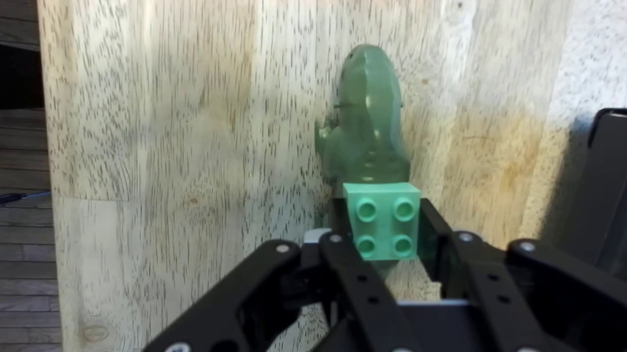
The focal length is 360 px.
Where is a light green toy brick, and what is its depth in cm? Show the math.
Pixel: (382, 203)
Endpoints: (381, 184), (382, 260)
Size in pixels = sqrt((382 - 381)^2 + (260 - 184)^2) = 76 px
True size: about 3.4 cm
Distance = focal length * true size / size in pixels = 360 * 3.4 / 76 = 16.1 cm
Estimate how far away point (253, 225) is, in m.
0.223
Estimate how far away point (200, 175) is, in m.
0.210
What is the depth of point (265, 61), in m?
0.200
